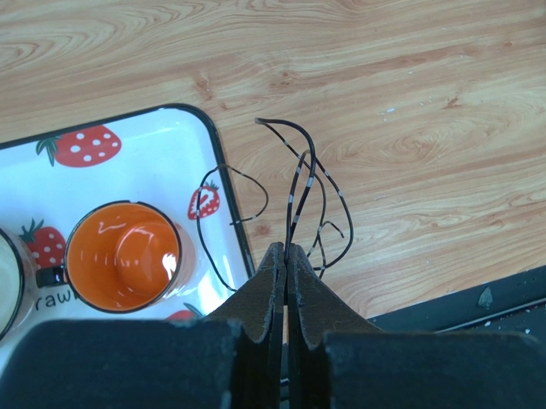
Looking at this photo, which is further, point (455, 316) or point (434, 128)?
point (434, 128)

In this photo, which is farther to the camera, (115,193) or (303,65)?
(303,65)

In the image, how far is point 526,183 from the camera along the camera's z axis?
15.87 inches

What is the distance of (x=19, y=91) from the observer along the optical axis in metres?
0.40

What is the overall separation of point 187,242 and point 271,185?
0.357 ft

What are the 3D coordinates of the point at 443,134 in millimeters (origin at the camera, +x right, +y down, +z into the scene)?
(193, -80, 410)

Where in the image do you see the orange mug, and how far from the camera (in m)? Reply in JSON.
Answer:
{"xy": [122, 255], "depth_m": 0.365}

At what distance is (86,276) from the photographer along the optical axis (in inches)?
12.01

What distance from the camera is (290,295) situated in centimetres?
9.2

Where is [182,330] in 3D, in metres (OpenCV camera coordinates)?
(-0.008, 0.011, 0.033)

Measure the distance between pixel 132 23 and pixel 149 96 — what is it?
0.295 ft

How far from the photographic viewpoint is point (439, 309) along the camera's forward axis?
0.38 m

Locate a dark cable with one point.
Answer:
(294, 197)

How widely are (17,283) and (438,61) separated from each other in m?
0.50

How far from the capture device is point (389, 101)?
0.41 metres

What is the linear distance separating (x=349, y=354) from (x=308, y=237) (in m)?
0.36

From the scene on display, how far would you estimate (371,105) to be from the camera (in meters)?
0.41

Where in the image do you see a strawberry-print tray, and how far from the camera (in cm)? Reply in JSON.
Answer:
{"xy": [215, 145], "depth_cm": 38.4}

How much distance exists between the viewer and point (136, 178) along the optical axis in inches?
15.23

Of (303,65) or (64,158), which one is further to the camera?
(303,65)
